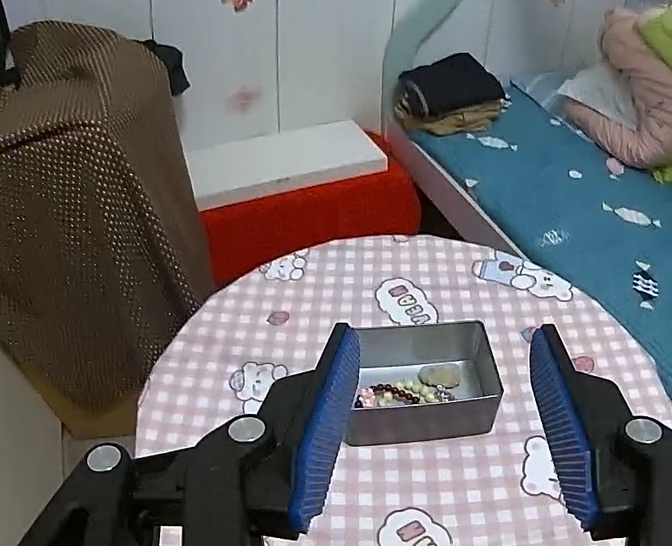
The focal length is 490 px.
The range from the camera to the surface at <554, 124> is 1.54 metres.
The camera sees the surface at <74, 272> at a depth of 0.84 metres.
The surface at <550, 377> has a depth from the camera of 0.10 metres.
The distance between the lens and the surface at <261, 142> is 1.57 metres.
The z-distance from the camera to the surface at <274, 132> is 1.62 metres.
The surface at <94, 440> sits 1.20 metres from the camera.
